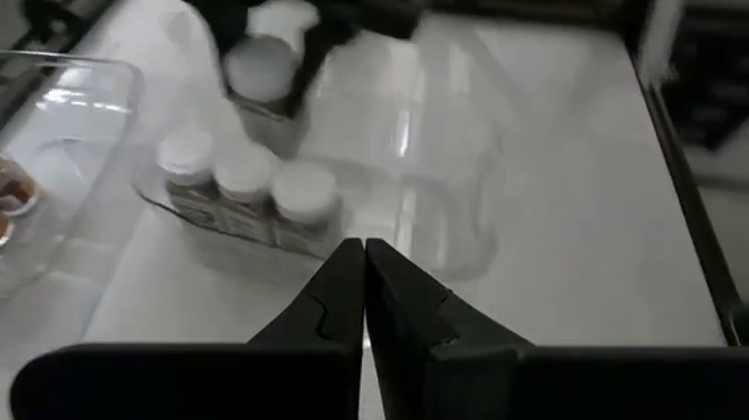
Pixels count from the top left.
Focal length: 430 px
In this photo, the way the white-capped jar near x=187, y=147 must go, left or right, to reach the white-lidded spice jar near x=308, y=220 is right.
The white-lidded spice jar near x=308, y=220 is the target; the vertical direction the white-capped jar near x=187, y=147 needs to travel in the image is down.
